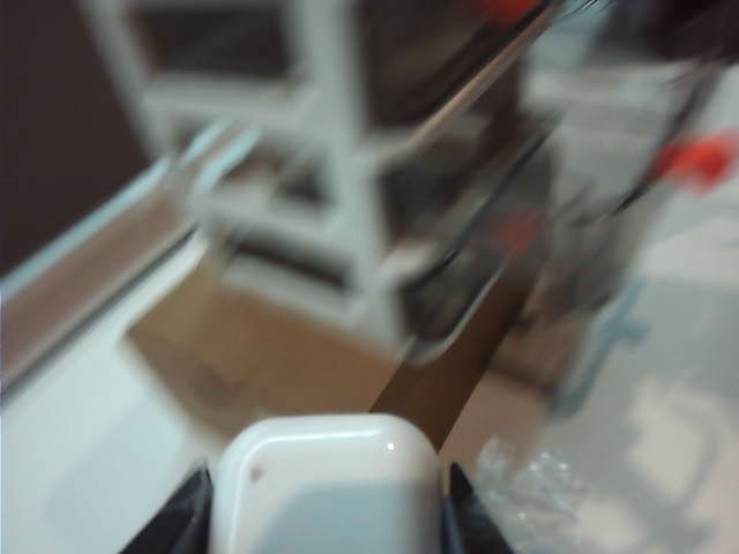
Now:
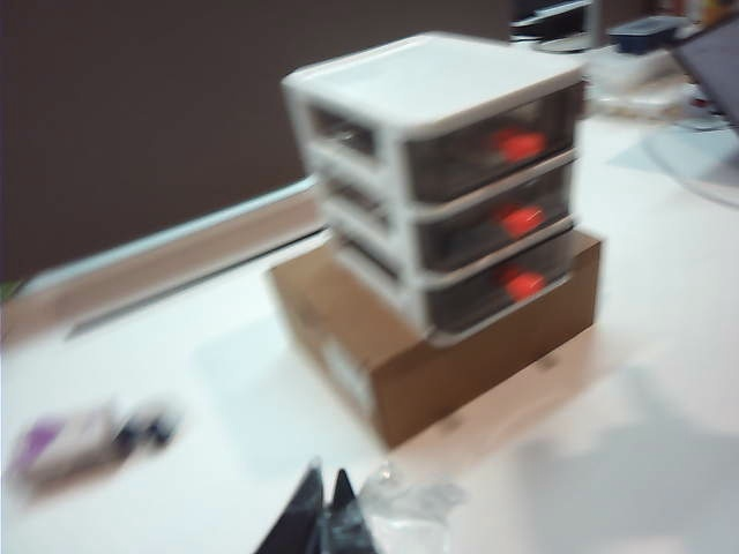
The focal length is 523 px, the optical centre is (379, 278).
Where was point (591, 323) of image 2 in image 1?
[547, 256]
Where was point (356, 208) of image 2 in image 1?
[244, 191]
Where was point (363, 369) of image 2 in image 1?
hidden
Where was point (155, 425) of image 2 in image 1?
out of view
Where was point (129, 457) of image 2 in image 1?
out of view
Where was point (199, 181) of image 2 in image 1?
out of view
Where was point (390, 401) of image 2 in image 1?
hidden
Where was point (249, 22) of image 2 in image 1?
out of view
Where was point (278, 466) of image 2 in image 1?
out of view
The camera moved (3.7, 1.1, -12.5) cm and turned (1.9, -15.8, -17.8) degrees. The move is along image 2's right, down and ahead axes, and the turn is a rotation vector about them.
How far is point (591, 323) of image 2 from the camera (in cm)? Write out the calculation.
Match in image 1: (547, 256)
Lens distortion: small
With the camera's turn undone = (547, 256) rotated by (-1.9, 15.8, 17.8) degrees = (720, 356)
Disparity in x = 720 - 591 = 129 px
Pixels from centre = 720 - 379 = 341 px
Depth = (focal length × move right - pixels from centre × move ahead) / disparity = (523 × 3.7 - 341 × (-12.5)) / 129 = (1935.1 - (-4262.5)) / 129 = 6197.6 / 129 = 48.0 cm
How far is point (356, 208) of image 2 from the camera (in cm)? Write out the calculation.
Match in image 1: (244, 191)
Lens distortion: small
With the camera's turn undone = (244, 191) rotated by (-1.9, 15.8, 17.8) degrees = (418, 196)
Disparity in x = 418 - 356 = 62 px
Pixels from centre = 418 - 379 = 39 px
Depth = (focal length × move right - pixels from centre × move ahead) / disparity = (523 × 3.7 - 39 × (-12.5)) / 62 = (1935.1 - (-487.5)) / 62 = 2422.6 / 62 = 39.1 cm
